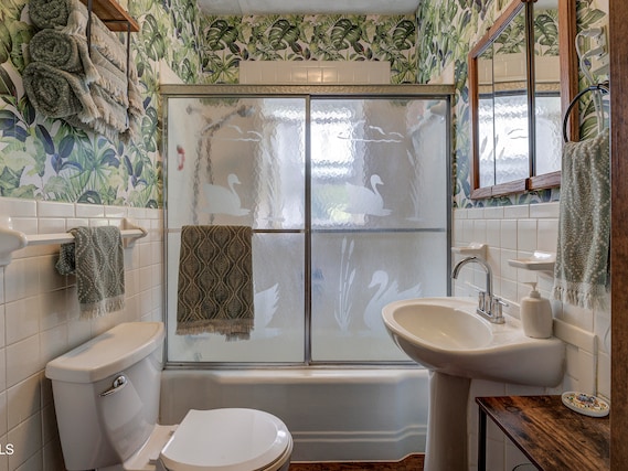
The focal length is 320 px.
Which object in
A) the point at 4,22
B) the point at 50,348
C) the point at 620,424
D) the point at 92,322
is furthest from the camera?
the point at 92,322

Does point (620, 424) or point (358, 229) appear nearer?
point (620, 424)

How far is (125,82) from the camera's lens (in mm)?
1137

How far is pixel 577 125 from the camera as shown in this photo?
0.93 m

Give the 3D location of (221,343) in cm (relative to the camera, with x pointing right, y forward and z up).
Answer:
(-51, 176, -60)

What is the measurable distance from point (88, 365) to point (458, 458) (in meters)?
1.25

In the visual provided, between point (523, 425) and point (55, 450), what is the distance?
1338 mm

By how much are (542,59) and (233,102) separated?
4.49 feet

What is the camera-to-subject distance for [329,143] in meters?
1.76

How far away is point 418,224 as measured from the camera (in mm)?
1779

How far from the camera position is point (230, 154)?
1.75 metres

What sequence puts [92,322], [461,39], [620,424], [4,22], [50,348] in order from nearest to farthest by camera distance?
[620,424] < [4,22] < [50,348] < [92,322] < [461,39]

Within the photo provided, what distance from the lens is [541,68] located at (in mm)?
1075

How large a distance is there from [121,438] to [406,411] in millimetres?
1270

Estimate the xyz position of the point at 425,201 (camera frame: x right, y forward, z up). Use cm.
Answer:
(61, 178, 19)

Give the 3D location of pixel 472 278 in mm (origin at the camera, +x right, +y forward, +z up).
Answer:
(748, 1528, -203)

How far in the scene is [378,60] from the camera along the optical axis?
237cm

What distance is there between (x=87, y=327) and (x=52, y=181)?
20.2 inches

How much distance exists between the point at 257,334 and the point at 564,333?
4.45 ft

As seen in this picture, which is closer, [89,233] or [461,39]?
[89,233]

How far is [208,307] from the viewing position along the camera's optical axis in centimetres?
158

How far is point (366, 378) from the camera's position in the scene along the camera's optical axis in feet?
5.30

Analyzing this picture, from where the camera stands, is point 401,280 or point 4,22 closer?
point 4,22
